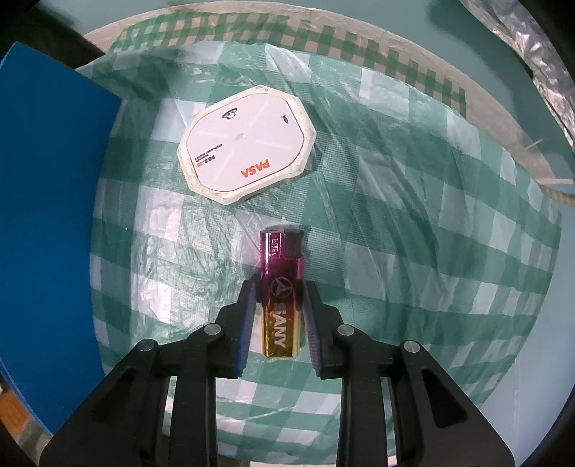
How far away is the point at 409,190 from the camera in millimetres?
118

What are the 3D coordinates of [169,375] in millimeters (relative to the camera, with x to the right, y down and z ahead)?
(-40, 53, 62)

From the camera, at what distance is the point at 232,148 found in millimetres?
98

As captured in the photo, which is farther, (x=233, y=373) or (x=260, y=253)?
(x=260, y=253)

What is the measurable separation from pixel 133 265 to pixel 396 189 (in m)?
0.179

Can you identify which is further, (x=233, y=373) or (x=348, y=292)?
(x=348, y=292)

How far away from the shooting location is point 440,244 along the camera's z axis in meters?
0.121

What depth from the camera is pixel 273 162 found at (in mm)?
99

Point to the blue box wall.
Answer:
(47, 216)

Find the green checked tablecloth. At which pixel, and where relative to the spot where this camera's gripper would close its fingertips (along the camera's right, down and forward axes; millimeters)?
(413, 216), offset (83, -46, -10)

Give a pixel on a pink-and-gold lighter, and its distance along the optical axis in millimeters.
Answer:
(282,291), 113 millimeters

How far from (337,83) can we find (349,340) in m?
0.137

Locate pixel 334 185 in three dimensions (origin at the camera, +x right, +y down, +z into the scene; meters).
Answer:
(0.031, -0.026, 0.119)

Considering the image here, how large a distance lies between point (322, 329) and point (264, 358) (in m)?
0.079

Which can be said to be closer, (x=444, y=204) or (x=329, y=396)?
(x=444, y=204)

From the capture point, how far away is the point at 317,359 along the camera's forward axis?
0.220 feet

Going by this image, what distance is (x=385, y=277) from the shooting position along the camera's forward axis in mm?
125

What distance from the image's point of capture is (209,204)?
12.3 cm

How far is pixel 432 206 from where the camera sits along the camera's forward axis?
0.118 metres

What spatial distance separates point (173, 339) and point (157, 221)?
0.085 metres

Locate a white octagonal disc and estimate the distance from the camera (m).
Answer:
[248, 144], 0.098 m
